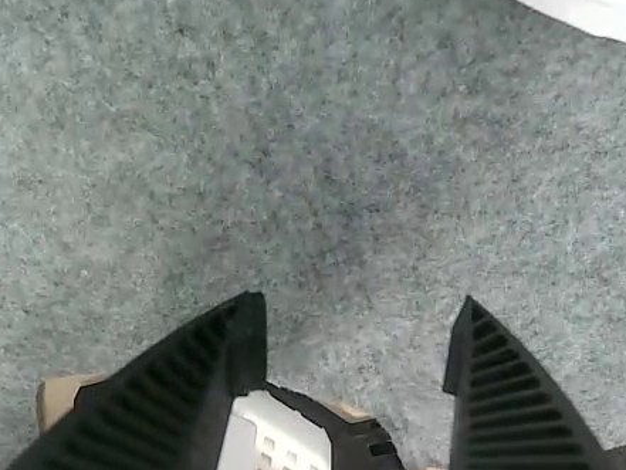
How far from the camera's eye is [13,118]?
197mm

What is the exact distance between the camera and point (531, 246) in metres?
0.215

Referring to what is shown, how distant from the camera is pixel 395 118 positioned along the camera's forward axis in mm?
194

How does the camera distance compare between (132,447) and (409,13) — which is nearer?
(132,447)

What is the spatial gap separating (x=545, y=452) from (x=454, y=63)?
0.125 m

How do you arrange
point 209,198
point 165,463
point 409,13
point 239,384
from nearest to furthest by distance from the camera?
point 165,463 < point 239,384 < point 409,13 < point 209,198

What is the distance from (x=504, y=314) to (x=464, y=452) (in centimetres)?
14.4

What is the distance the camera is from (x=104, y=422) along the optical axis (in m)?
0.093

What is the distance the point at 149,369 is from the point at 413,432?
0.178 metres

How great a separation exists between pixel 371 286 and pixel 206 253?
0.059 m

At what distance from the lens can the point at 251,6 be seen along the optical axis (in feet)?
0.588

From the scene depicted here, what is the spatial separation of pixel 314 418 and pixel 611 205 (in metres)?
0.134

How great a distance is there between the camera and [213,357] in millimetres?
113

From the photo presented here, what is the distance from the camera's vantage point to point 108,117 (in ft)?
0.644

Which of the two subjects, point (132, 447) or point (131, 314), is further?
point (131, 314)

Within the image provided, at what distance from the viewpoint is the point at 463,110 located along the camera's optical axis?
0.631 feet

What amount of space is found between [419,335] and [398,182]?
2.45 inches

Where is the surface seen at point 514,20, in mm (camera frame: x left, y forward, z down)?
(-57, 180, -61)

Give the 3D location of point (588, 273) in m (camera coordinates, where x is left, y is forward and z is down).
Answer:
(-0.094, 0.220, 0.013)

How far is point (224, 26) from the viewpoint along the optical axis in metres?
0.183

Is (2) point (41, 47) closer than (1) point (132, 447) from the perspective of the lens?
No

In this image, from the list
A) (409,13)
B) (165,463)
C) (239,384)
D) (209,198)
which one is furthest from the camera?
(209,198)

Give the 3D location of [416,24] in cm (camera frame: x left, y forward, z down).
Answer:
(-2.9, 18.0, -6.0)
